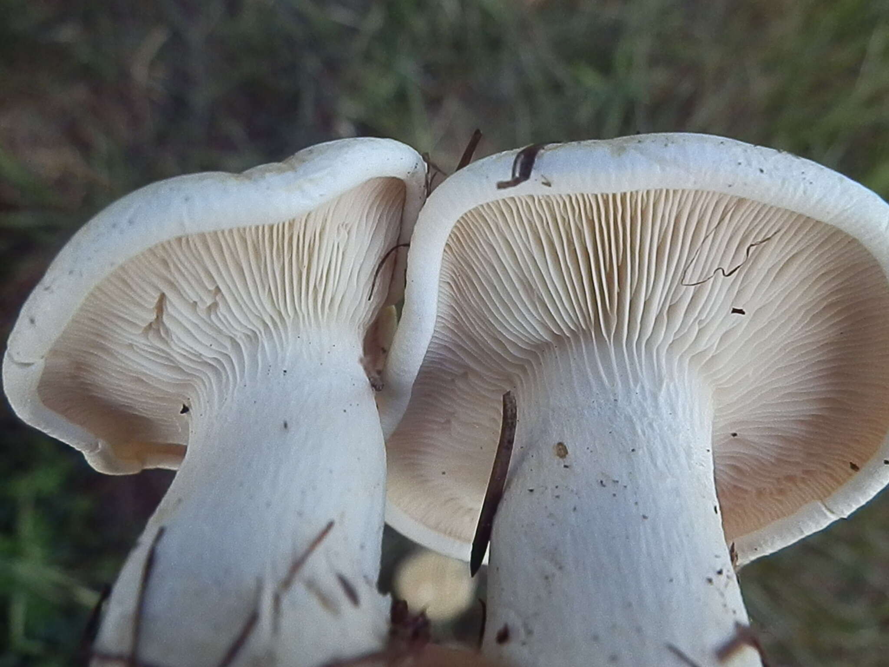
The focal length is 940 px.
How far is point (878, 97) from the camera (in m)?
0.168
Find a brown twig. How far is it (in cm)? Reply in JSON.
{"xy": [494, 484], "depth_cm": 11.3}
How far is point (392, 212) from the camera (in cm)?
11.3
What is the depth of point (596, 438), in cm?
10.7
